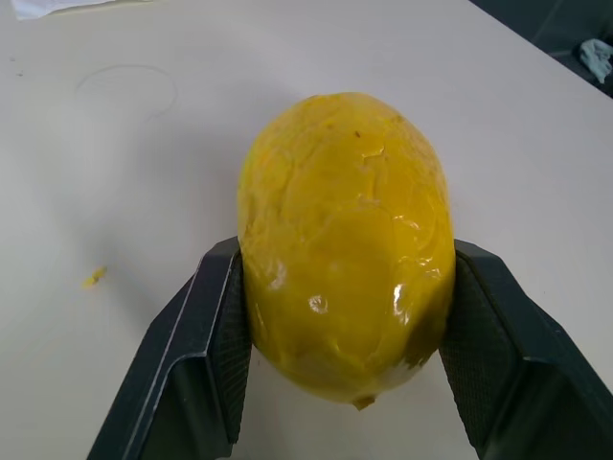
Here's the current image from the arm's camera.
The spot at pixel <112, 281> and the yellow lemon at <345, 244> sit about 8.4 centimetres from each other.
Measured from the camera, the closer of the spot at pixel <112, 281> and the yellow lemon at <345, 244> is the yellow lemon at <345, 244>.
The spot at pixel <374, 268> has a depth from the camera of 6.6 centimetres.
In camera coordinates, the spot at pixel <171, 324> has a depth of 6.3 centimetres.
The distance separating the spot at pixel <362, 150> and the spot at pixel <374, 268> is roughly 2.4 centimetres.
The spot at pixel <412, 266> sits 6.8 centimetres from the camera.
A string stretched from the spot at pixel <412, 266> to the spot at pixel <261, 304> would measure 2.9 centimetres.
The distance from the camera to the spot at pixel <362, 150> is 7.5 centimetres.
